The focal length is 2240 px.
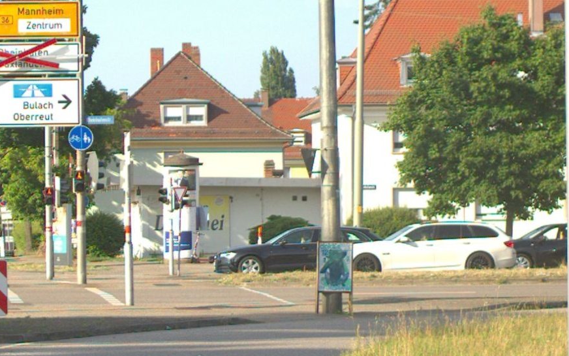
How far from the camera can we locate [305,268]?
181 feet

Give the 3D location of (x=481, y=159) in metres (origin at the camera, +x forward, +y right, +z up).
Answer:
(78.92, 6.91, 0.65)

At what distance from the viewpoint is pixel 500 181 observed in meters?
80.4

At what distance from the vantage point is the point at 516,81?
263 ft

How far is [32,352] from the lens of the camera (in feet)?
90.5

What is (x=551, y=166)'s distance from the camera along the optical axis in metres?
80.2

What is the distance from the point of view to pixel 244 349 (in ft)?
94.6

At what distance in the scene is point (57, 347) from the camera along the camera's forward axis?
93.7 ft

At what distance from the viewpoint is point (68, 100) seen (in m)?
39.4

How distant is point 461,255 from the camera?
57.8 metres
